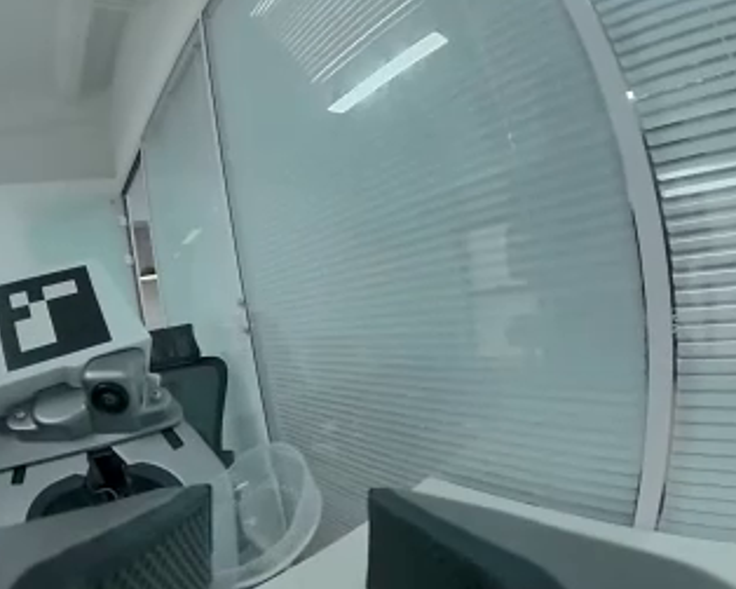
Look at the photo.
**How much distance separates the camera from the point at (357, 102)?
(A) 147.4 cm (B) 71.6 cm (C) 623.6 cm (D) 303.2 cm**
(B) 71.6 cm

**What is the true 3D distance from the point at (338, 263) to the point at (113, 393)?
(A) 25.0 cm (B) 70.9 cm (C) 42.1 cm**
(B) 70.9 cm

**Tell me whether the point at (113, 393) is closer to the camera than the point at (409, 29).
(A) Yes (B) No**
(A) Yes

